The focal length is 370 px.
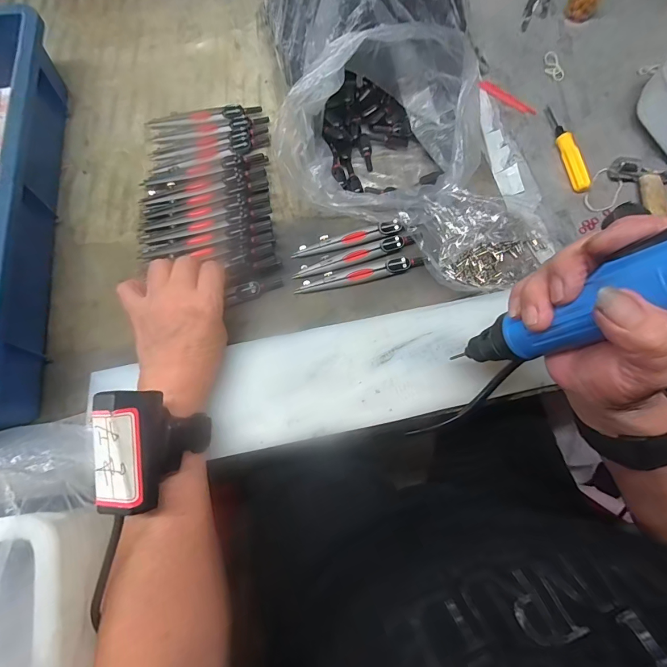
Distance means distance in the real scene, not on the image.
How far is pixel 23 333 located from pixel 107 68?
1.187 ft

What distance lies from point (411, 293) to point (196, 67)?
0.389m

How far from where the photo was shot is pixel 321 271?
0.359 metres

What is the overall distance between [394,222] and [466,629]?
316 mm

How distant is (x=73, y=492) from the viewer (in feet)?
0.750

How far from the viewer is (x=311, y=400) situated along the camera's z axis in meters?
0.318

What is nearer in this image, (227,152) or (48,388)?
(48,388)

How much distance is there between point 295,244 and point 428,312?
148mm

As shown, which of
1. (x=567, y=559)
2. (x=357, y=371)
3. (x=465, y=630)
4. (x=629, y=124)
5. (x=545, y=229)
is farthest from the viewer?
(x=629, y=124)

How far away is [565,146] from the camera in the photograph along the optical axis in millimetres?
410

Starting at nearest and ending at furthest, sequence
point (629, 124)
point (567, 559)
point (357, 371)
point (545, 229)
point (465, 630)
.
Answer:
1. point (465, 630)
2. point (567, 559)
3. point (357, 371)
4. point (545, 229)
5. point (629, 124)

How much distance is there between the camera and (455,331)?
0.337m

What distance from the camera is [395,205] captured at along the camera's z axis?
37.5cm

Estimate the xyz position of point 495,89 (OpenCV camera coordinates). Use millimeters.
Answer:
(195, -293, 447)

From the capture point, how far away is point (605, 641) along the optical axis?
0.173 meters

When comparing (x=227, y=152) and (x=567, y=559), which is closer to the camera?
(x=567, y=559)

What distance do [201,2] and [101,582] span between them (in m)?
0.645

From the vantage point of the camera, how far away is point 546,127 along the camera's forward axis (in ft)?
1.408

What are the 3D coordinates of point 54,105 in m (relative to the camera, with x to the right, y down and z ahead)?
(-0.298, -0.243, 0.396)

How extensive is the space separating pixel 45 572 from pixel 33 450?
0.316 ft

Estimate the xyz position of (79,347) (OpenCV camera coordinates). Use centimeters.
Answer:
(-23.6, 1.3, 34.5)

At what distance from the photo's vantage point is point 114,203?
395mm

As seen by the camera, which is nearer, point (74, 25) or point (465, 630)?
point (465, 630)
